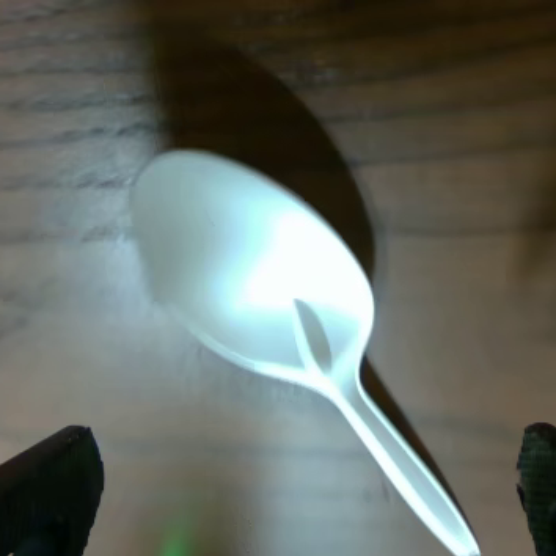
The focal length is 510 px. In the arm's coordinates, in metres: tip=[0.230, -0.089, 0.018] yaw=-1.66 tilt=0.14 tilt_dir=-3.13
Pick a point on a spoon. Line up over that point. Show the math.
Spoon: at (258, 280)
Where the gripper would land: (298, 381)
Error right in the picture ≈ -0.008 m
Error up in the picture ≈ 0.025 m
Picture right, in the arm's axes = (cos(yaw), sin(yaw)) = (cos(-1.66), sin(-1.66)) = (-0.089, -0.996)
Picture up, in the arm's axes = (-sin(yaw), cos(yaw)) = (0.996, -0.089)
Move = error right × picture right + error up × picture up = -0.008 × (-0.089, -0.996) + 0.025 × (0.996, -0.089) = (0.026, 0.006) m
Goal = tip + move = (0.230, -0.089) + (0.026, 0.006) = (0.256, -0.083) m
Length of the move = √(0.026² + 0.006²) = 0.027 m
Lined up before moving (within 0.02 m)? 0.027 ≥ 0.02, so no
